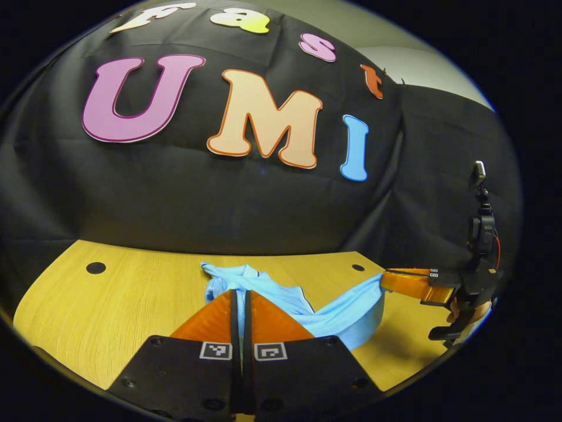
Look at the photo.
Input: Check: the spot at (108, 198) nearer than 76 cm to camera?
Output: yes
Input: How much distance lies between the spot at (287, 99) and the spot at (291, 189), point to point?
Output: Just about 30.8 cm.
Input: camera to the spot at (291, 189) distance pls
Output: 55.4 cm or so.
